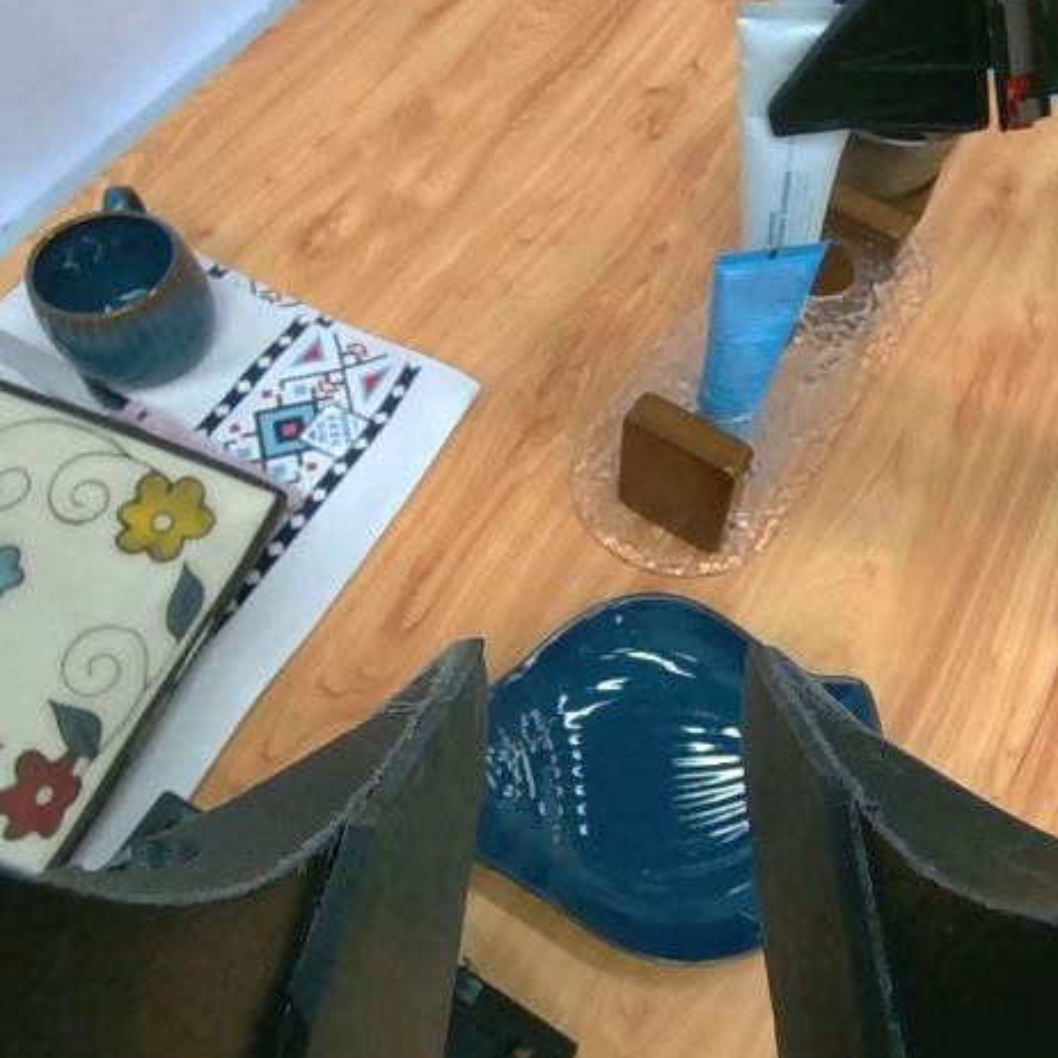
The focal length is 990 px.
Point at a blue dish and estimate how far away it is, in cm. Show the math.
Location: (614, 834)
Edges: (610, 602), (620, 945)
Size in pixels = √((620 − 610)² + (945 − 602)²) = 343 px
Actual size ≈ 14.9 cm
Distance from the camera = focal length × actual size ÷ size in pixels = 990 × 14.9 ÷ 343 = 43.0 cm
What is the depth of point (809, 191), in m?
0.40
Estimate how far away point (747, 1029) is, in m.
0.41
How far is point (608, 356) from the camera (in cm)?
56.5
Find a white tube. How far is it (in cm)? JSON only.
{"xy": [788, 166], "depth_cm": 38.6}
